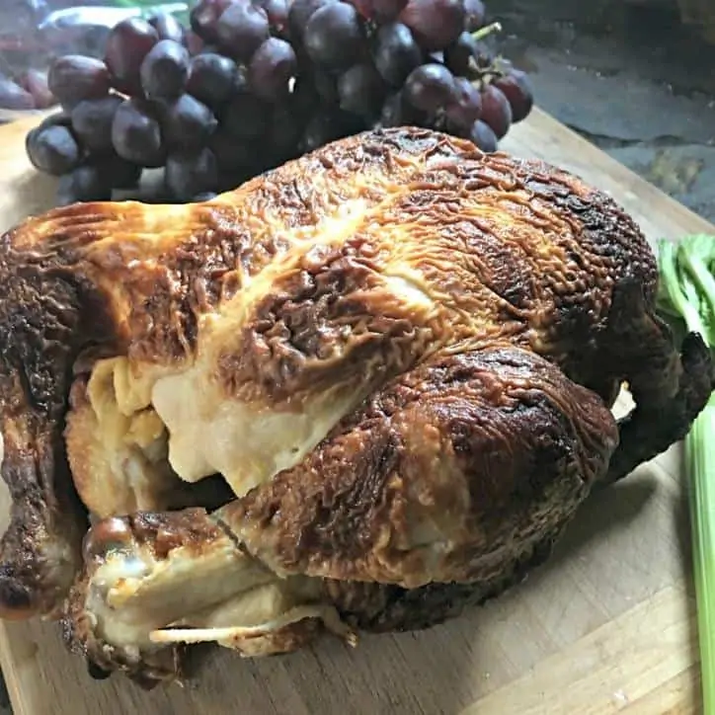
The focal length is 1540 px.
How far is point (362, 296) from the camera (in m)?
0.400
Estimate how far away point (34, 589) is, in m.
0.415
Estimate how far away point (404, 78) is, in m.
0.565
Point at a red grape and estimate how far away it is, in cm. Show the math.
Position in the image: (128, 52)
Edge pixels: (120, 90), (136, 18)
Apparent size = sqrt((136 - 120)^2 + (90 - 18)^2) = 74 px
True size: about 2.7 cm
Depth = focal length * true size / apparent size = 1540 * 2.7 / 74 = 56.2 cm
